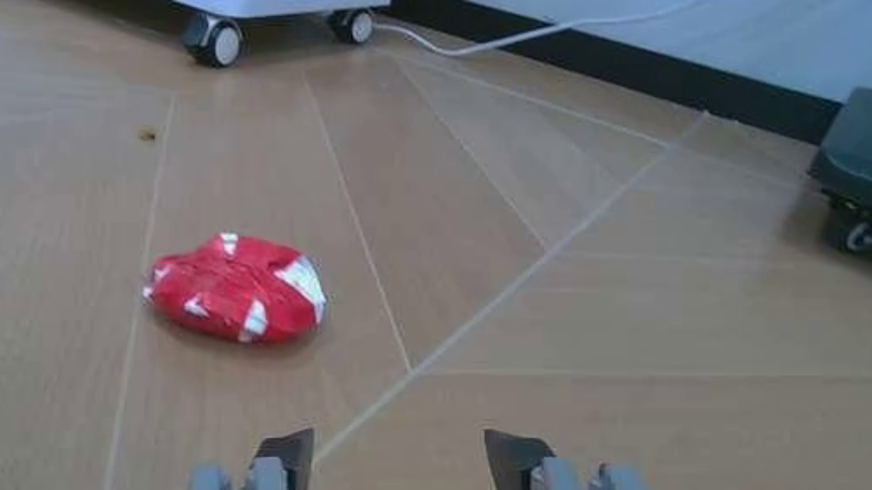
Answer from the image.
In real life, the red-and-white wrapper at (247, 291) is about 9.1 centimeters long.
